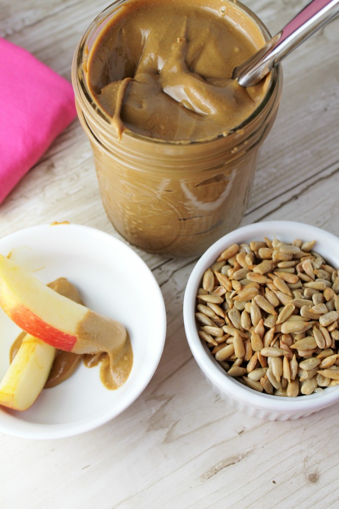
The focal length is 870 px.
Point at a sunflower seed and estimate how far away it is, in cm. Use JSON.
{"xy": [295, 326], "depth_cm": 32.6}
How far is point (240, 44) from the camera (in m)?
0.33
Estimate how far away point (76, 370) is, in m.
0.35
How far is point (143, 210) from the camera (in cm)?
34.3
